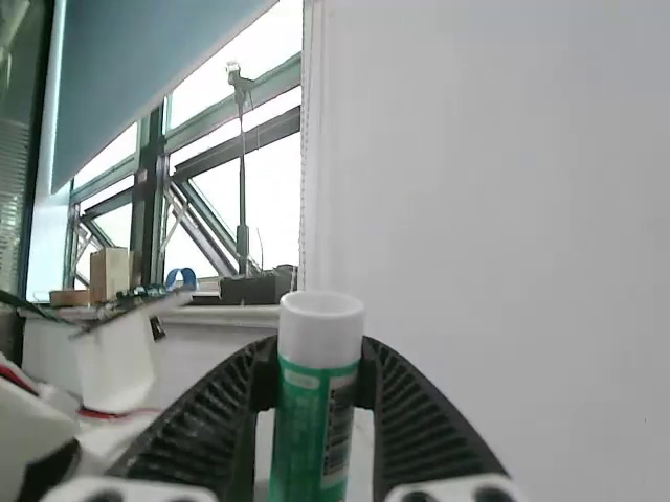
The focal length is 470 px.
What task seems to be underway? Gripping and holding an object
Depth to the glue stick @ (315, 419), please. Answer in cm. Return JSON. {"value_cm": 11.4}
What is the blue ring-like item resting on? The windowsill
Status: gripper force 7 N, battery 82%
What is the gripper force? The gripper force is 7 N.
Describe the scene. A dark two-fingered gripper holds an upright tube with a white top and a green label in front of a plain white wall. To the left are windows, some tilted open, with a blue-grey blind partly covering them. Various items sit along the windowsill, including a thin upright pole on a dark base.
